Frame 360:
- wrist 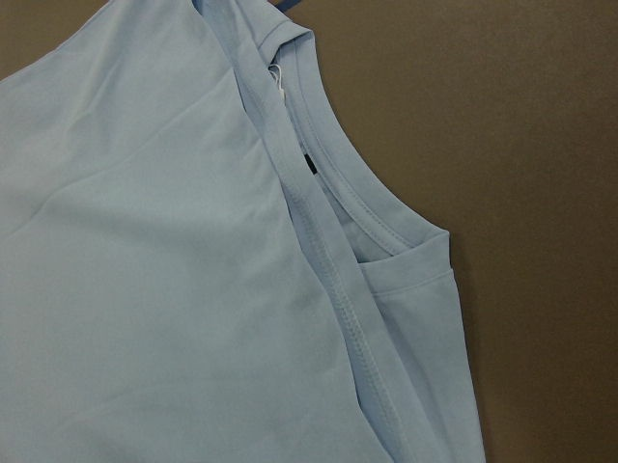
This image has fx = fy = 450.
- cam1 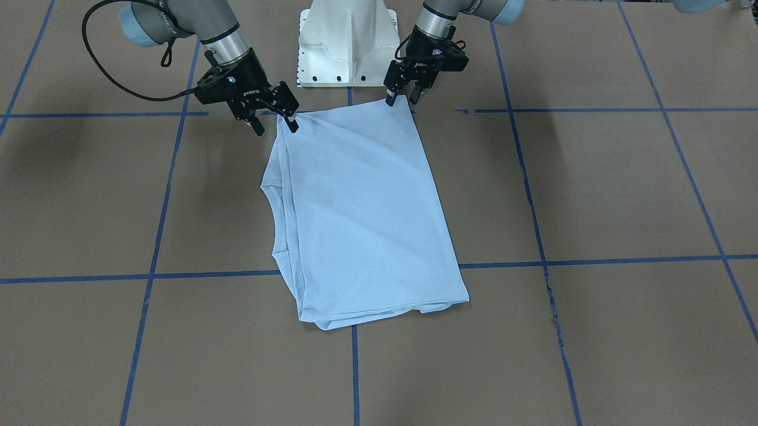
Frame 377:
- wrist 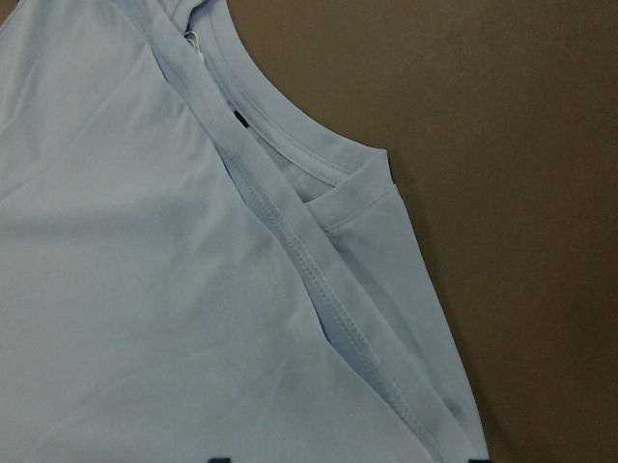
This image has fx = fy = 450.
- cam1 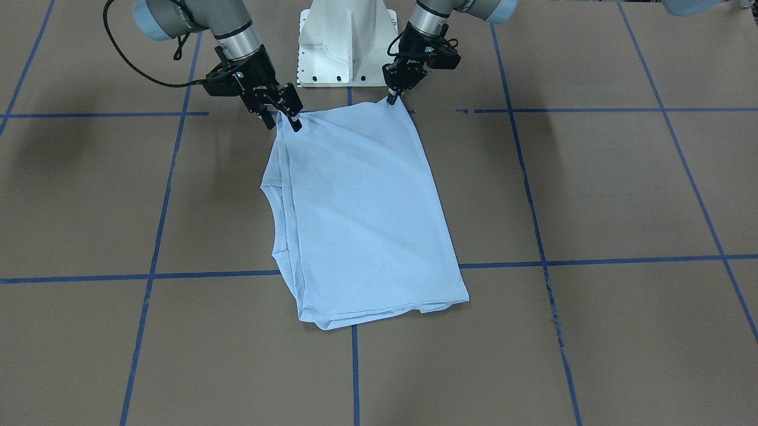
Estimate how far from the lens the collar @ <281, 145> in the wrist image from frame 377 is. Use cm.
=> 24.3 cm
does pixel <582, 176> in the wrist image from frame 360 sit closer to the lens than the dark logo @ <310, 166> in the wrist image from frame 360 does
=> yep
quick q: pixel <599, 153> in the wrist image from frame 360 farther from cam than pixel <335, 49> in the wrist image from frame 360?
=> nope
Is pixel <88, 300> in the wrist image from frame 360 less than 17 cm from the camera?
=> nope
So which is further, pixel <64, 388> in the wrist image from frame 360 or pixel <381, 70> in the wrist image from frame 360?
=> pixel <64, 388> in the wrist image from frame 360
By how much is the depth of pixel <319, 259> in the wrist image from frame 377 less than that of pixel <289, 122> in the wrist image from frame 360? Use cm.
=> 5.6 cm
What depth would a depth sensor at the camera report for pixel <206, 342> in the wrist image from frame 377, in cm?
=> 24.2 cm
